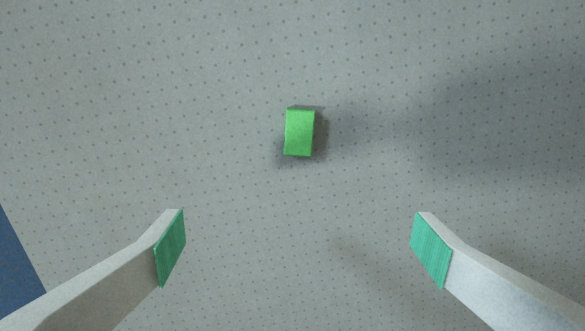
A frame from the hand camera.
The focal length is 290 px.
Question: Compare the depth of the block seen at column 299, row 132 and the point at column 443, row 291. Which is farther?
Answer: the point at column 443, row 291

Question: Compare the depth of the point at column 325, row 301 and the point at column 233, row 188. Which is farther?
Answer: the point at column 325, row 301

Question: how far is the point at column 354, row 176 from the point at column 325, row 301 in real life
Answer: 11.5 centimetres

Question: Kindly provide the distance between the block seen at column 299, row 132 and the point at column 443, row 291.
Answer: 19.0 centimetres

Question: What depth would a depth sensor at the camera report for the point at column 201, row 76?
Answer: 18.6 centimetres

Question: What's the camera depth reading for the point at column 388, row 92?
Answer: 19.4 centimetres

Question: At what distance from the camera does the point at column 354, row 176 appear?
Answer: 21.2 centimetres

